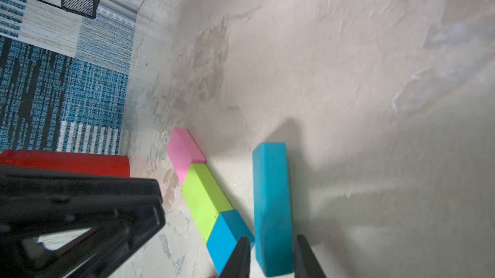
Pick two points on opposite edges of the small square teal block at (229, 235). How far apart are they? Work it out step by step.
Physical size ~ 3.4 cm
Edges: (209, 252), (245, 223)
Size in the image = sqrt((245 - 209)**2 + (252 - 223)**2) = 46 px
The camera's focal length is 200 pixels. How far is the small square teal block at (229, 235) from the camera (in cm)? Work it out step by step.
Distance from the camera = focal length * physical size / size in the image = 200 * 3.4 / 46 = 14.8 cm
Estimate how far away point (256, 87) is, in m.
0.158
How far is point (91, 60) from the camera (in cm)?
49.6
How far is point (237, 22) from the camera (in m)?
0.187
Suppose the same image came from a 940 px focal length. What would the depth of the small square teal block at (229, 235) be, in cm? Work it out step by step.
Distance from the camera = focal length * physical size / size in the image = 940 * 3.4 / 46 = 69.5 cm
